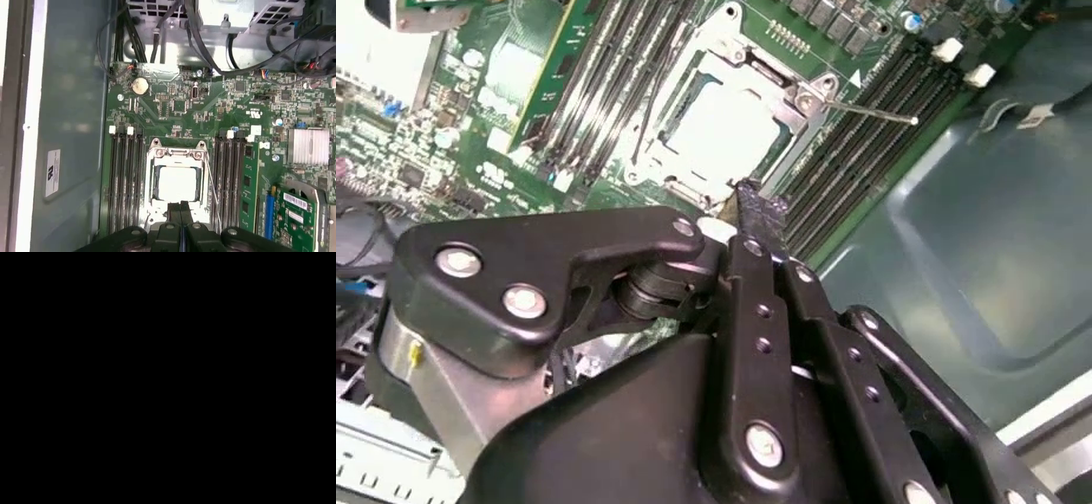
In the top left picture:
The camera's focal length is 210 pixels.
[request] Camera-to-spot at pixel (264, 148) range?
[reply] Around 256 millimetres.
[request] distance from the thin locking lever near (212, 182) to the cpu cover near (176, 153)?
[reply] Around 56 millimetres.
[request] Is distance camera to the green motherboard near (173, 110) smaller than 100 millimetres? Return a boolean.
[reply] False
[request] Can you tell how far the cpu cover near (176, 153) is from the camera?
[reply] Around 246 millimetres.
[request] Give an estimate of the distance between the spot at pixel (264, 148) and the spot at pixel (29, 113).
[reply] Around 246 millimetres.
